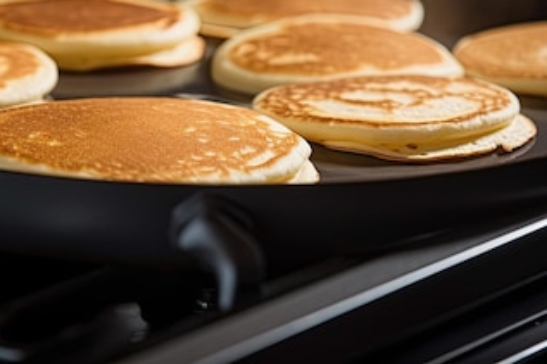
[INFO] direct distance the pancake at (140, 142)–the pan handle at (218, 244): 10.5 cm
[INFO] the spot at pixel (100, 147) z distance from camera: 81.3 cm
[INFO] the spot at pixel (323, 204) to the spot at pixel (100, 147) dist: 9.9 cm
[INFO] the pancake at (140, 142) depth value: 82.0 cm
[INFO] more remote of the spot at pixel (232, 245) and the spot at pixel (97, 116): the spot at pixel (97, 116)
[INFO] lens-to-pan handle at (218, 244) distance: 72.1 cm
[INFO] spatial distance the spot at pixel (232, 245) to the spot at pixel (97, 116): 13.5 cm
